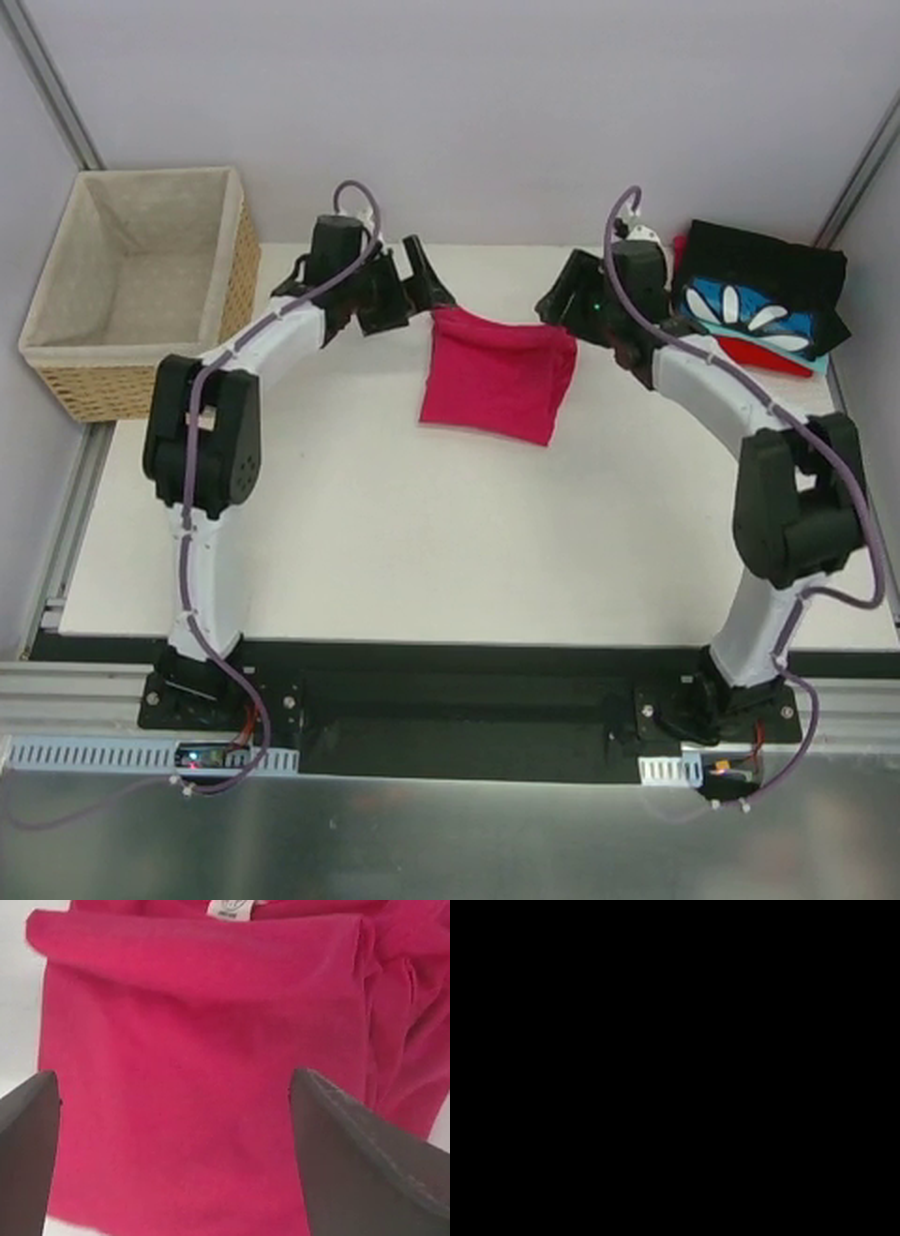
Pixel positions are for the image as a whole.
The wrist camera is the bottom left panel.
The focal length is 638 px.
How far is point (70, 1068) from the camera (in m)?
0.380
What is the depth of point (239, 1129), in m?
0.323
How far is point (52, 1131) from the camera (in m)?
0.143
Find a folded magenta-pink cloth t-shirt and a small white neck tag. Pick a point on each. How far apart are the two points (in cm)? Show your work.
Folded magenta-pink cloth t-shirt: at (210, 1086), depth ≈ 32.9 cm
Small white neck tag: at (234, 907), depth ≈ 33.6 cm
Gap across the image ≈ 9.4 cm
Depth gap = 33.6 - 32.9 = 0.7 cm
Distance = sqrt(gap across the image^2 + depth gap^2) = sqrt(9.4^2 + 0.7^2) = 9.4 cm
